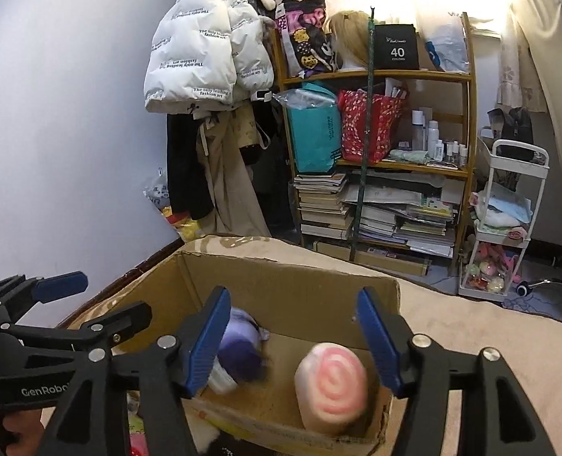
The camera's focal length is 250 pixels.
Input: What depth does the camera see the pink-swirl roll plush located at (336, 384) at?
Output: 171 millimeters.
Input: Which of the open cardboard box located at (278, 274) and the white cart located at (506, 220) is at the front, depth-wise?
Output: The open cardboard box.
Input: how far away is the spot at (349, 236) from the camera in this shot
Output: 1017 millimeters.
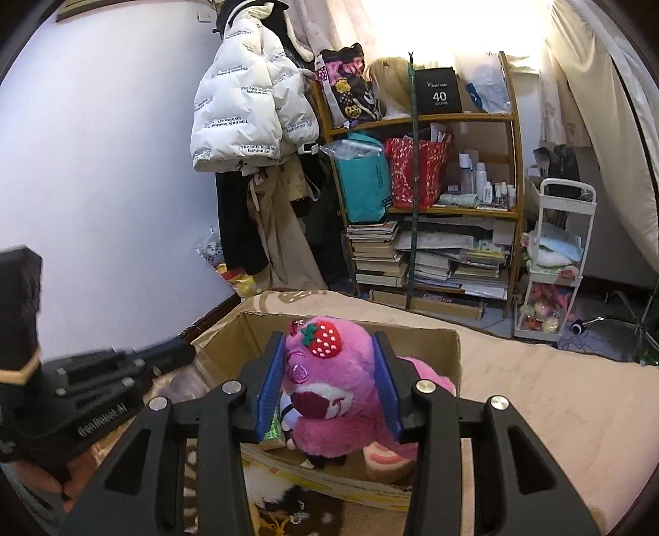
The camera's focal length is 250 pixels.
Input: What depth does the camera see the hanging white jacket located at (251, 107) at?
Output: 623 millimeters.
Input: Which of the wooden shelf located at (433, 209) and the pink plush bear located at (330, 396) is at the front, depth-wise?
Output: The pink plush bear.
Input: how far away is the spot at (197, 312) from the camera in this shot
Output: 1171 millimeters.
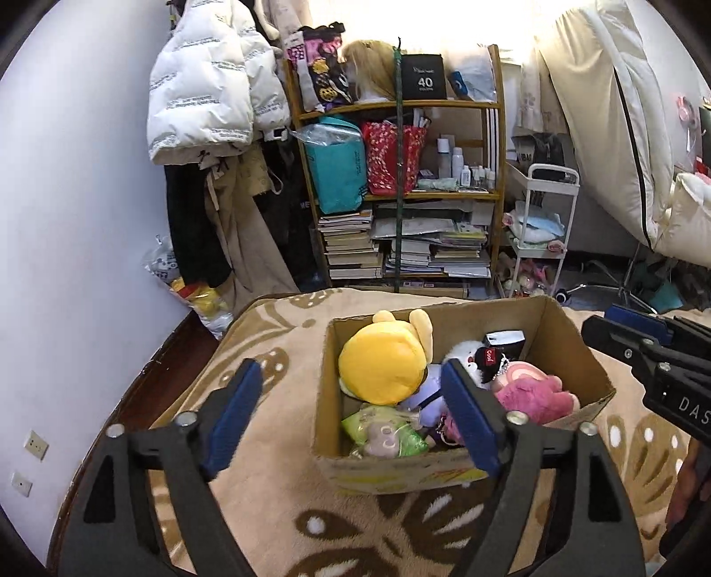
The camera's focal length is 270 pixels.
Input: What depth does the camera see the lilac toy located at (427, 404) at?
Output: 241 millimeters.
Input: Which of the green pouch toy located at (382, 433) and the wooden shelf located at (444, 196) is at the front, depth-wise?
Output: The green pouch toy.
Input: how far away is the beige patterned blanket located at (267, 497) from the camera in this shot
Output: 211 millimeters.
